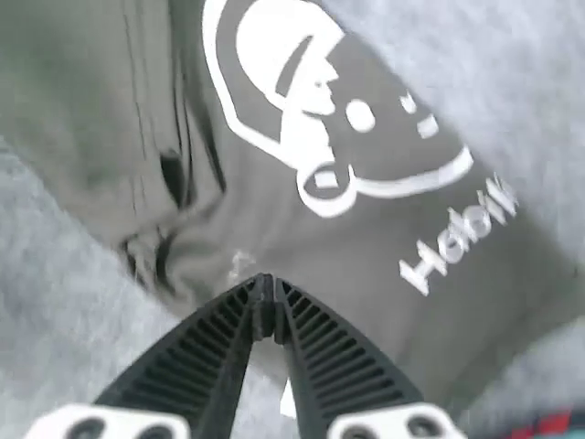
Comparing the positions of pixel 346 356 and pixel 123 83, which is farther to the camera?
pixel 123 83

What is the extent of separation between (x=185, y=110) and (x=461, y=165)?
0.446ft

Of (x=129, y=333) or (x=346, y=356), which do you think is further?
(x=129, y=333)

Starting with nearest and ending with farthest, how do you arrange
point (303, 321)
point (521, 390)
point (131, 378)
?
point (131, 378), point (303, 321), point (521, 390)

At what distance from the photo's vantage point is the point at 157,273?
0.219 meters

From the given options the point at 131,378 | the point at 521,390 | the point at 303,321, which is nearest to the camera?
the point at 131,378

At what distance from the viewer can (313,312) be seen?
115 mm

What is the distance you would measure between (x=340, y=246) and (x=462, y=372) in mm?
109

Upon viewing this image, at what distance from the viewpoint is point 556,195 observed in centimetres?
21.2

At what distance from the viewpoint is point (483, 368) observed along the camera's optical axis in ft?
0.793

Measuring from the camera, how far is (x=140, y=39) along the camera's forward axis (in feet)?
0.603

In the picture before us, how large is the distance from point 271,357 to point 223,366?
0.496 ft

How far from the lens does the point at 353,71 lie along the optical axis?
19.1 centimetres

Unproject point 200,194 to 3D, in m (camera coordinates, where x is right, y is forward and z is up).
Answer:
(-0.043, 0.205, 0.011)

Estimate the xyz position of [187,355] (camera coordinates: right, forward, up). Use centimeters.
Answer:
(-2.2, 9.3, -3.1)

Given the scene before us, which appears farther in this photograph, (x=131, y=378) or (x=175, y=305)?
(x=175, y=305)

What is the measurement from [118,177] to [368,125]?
124mm

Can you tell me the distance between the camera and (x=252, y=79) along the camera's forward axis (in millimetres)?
190

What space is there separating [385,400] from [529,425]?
22.8 cm

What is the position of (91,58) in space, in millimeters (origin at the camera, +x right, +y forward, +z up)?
(-88, 187, 70)

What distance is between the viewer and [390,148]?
0.662 ft

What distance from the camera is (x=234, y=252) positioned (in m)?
0.216

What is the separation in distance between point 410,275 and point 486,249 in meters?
0.042
